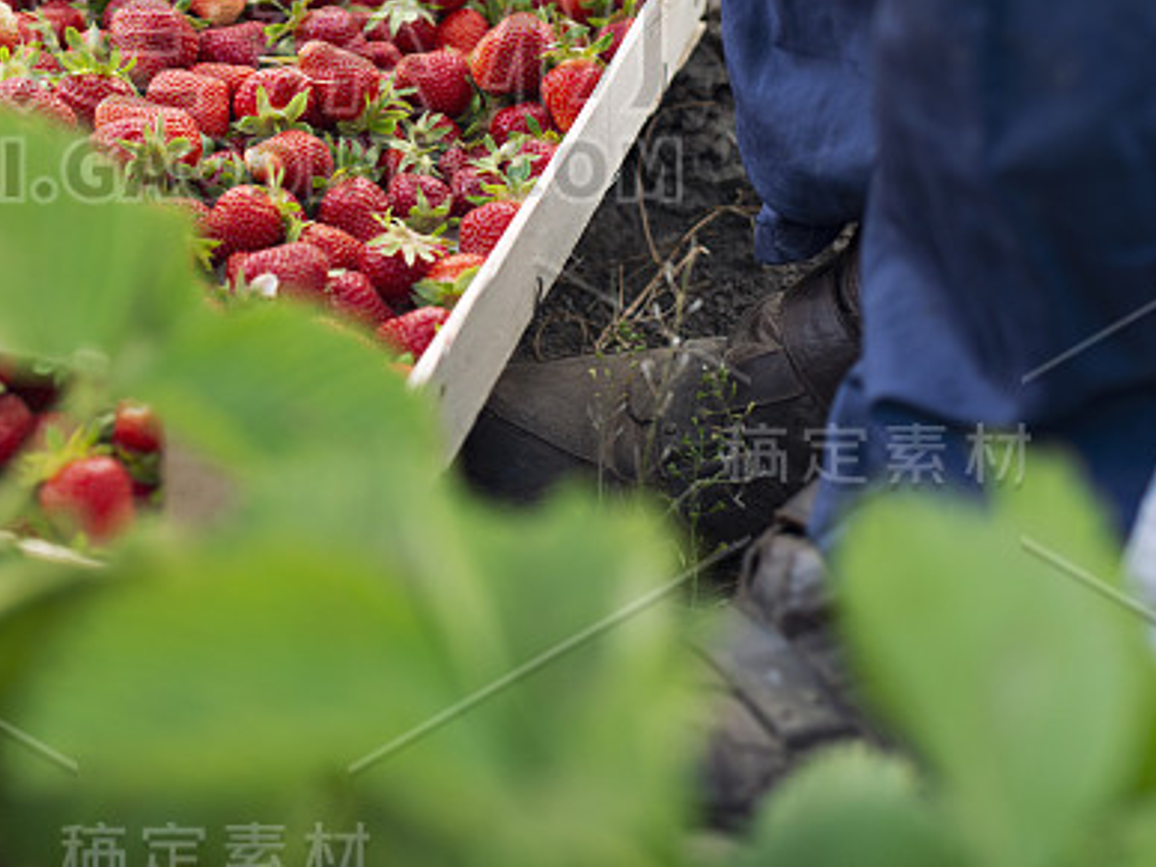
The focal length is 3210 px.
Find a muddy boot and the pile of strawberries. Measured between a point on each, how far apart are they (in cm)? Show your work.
Muddy boot: at (683, 412), depth ≈ 113.8 cm
Pile of strawberries: at (201, 102), depth ≈ 119.5 cm
Difference across the image ≈ 20.3 cm
Depth difference = 119.5 - 113.8 = 5.7 cm
Straight-line distance = sqrt(difference across the image^2 + depth difference^2) = sqrt(20.3^2 + 5.7^2) = 21.1 cm
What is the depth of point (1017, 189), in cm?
87.1
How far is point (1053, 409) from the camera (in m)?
0.891
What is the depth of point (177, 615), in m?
0.612
